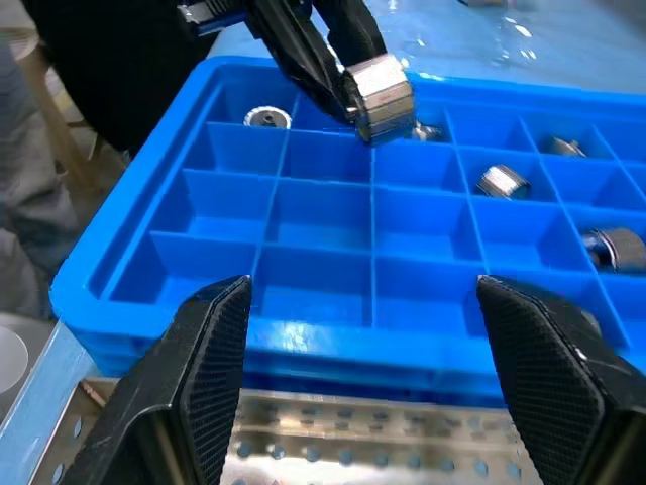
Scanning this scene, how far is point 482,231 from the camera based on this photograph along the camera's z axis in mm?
228

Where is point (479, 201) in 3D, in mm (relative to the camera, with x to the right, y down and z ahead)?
(87, -25, 215)

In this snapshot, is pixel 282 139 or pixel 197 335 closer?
pixel 197 335

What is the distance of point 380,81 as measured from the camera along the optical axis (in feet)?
0.480

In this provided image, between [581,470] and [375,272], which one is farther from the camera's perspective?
[375,272]

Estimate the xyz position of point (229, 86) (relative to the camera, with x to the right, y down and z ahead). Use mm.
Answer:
(-62, -110, 267)

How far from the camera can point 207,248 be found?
0.185 m

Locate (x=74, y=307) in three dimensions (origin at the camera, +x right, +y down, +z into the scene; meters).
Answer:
(-0.087, 0.021, 0.138)

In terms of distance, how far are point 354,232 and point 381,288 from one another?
0.042 meters

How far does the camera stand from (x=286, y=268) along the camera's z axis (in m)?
0.194

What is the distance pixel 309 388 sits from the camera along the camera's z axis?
0.156m

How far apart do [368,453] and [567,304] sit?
114mm

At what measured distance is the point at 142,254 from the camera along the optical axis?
0.571 feet

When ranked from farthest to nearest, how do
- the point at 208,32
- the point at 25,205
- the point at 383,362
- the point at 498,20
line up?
the point at 25,205
the point at 498,20
the point at 208,32
the point at 383,362

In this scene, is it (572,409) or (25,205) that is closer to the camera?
(572,409)

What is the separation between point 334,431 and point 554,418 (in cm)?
10.8

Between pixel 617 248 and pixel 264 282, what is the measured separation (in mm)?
183

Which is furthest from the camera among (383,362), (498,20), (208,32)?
(498,20)

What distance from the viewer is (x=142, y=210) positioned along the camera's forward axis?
0.181 m

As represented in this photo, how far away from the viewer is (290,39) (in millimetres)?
160

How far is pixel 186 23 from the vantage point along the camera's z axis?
171mm

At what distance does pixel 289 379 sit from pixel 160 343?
89 millimetres

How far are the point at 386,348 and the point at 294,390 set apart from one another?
46mm
